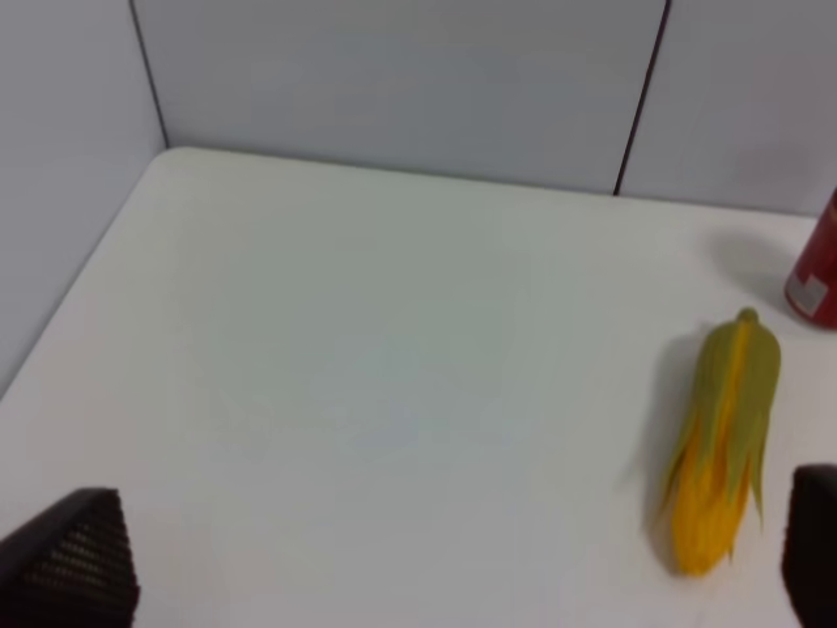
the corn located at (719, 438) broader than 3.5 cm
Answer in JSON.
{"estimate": true}

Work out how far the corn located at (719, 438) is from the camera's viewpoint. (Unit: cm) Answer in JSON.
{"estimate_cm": 41.2}

